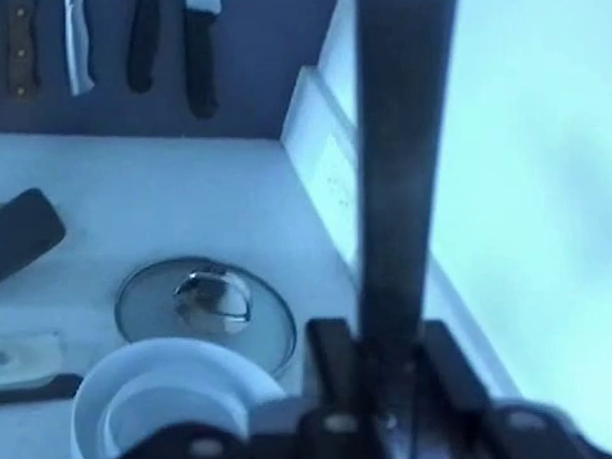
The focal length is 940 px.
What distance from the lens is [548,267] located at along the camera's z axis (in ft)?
2.432

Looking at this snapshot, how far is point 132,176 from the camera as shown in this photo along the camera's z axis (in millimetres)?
1032

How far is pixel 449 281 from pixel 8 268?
396 millimetres

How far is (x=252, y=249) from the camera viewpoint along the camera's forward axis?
0.987m

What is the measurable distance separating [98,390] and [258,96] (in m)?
0.516

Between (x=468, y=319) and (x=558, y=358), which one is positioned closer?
(x=558, y=358)

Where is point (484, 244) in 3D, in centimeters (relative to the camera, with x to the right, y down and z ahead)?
(14.9, 1.3, 81.9)

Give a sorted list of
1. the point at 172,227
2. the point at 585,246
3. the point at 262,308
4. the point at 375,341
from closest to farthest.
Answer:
the point at 375,341 → the point at 585,246 → the point at 262,308 → the point at 172,227

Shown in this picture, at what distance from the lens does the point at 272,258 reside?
38.76 inches

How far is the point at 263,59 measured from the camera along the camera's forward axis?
3.527 feet

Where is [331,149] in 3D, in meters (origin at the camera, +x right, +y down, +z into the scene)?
(0.026, -0.086, 1.038)

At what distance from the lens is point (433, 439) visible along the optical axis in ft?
0.489

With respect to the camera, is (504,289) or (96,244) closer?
(504,289)

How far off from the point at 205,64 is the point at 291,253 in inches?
9.00

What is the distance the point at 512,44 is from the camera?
2.583 ft

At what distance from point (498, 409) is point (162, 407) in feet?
1.984

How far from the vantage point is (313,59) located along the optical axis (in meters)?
1.094
